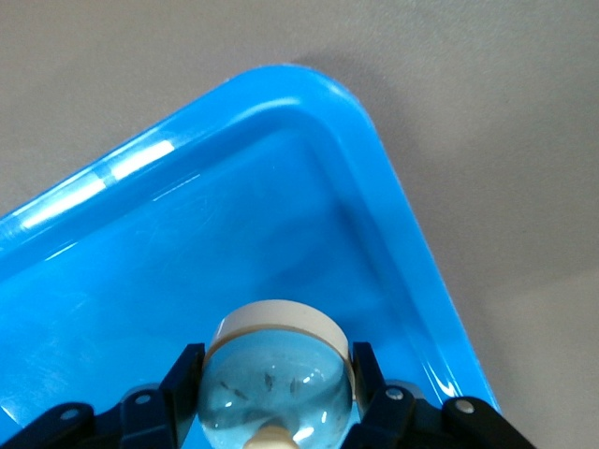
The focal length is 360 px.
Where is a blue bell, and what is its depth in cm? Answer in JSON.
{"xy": [278, 375], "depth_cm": 12.0}
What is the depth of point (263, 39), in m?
0.150
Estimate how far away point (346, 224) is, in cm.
16.8
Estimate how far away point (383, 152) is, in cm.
13.1
